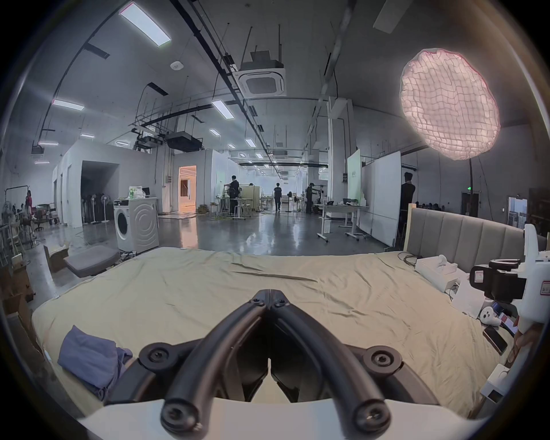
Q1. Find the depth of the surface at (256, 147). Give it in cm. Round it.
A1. Looks like 741 cm.

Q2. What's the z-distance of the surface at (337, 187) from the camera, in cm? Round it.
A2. Depth: 570 cm.

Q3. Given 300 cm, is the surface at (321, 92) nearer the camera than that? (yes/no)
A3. no

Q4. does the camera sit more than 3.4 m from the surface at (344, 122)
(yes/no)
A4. yes

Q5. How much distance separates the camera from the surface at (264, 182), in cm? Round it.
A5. Approximately 732 cm.

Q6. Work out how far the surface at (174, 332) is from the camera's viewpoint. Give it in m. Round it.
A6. Its depth is about 0.34 m.

